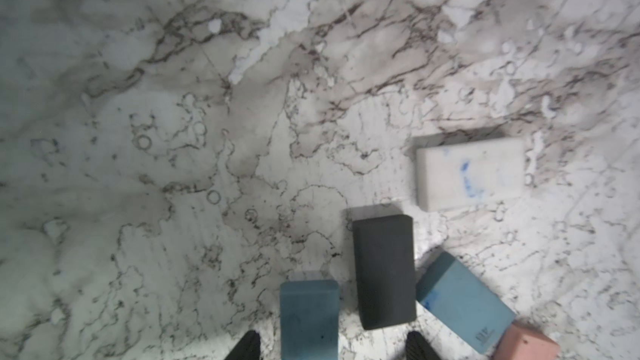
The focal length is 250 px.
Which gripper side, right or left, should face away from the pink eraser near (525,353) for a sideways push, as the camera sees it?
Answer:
Left.
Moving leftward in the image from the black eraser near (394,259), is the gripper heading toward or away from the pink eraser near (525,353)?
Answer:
Away from.
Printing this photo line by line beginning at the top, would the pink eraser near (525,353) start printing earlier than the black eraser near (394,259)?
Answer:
No.
